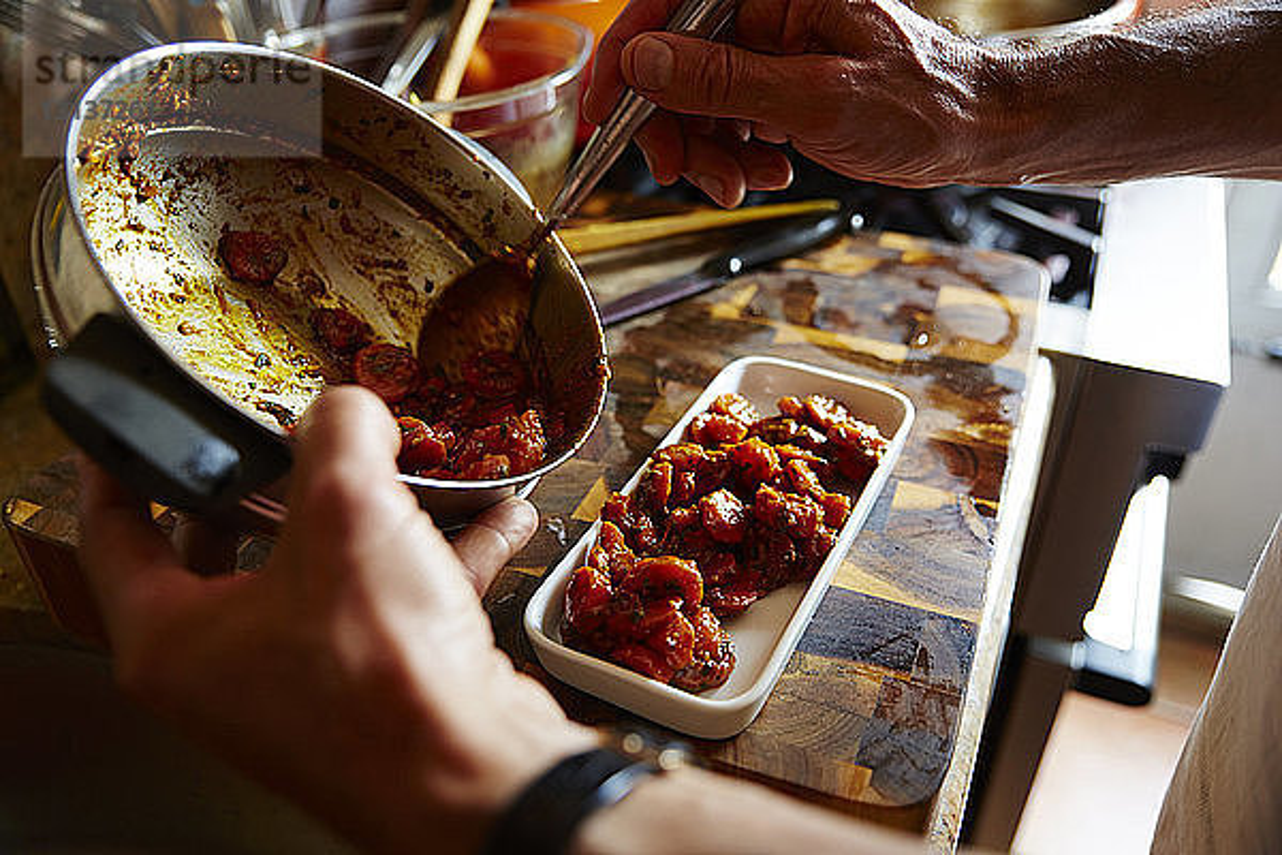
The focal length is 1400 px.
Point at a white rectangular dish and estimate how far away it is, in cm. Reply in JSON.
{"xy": [765, 614], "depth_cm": 58.0}
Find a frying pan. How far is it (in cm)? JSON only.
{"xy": [229, 338], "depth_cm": 57.1}
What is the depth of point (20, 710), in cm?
65.4
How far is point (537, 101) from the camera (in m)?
0.77
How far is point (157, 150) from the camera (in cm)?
55.6
